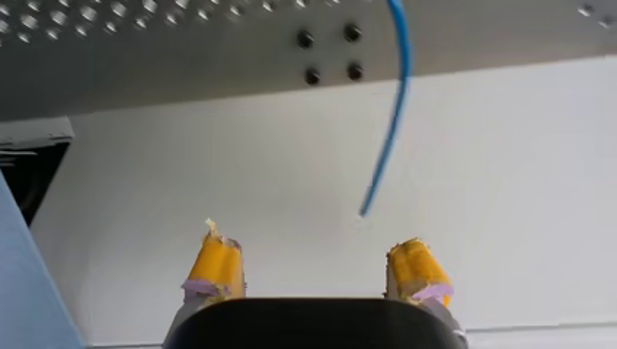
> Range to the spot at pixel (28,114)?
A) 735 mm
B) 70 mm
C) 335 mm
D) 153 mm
C) 335 mm
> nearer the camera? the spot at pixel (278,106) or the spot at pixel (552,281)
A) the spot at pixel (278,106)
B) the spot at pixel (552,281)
B) the spot at pixel (552,281)
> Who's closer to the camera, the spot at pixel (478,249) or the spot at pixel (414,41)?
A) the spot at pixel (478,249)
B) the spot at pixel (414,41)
B) the spot at pixel (414,41)
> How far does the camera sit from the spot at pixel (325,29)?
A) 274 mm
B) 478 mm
A) 274 mm
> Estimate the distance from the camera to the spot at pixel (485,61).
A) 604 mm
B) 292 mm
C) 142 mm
B) 292 mm
